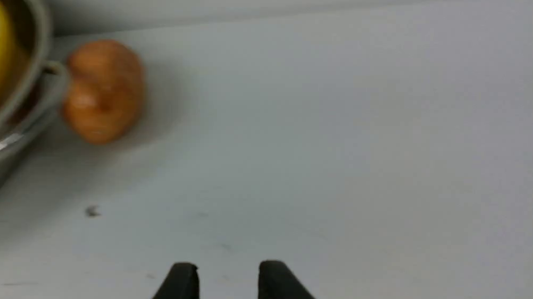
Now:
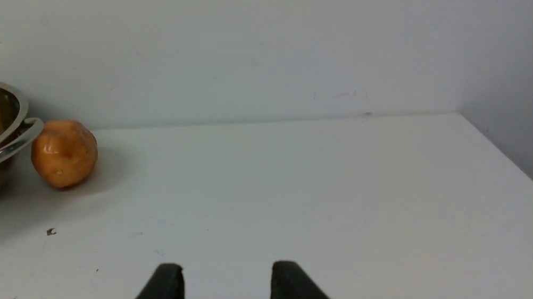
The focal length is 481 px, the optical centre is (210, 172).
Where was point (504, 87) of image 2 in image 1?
out of view
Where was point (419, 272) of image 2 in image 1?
out of view
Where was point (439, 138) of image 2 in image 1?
out of view
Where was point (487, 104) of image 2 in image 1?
out of view
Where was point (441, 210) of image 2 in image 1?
out of view
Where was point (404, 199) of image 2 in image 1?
out of view
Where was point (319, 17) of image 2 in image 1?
out of view
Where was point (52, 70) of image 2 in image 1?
out of view
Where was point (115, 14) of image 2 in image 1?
out of view
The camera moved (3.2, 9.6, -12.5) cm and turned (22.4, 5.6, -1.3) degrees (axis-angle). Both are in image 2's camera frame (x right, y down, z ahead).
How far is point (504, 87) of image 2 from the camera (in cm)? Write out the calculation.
In image 1: out of view, so can't triangulate
Estimated depth ≈ 53.2 cm
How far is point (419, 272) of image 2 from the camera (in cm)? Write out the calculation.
In image 1: out of view, so can't triangulate
Estimated depth ≈ 34.0 cm
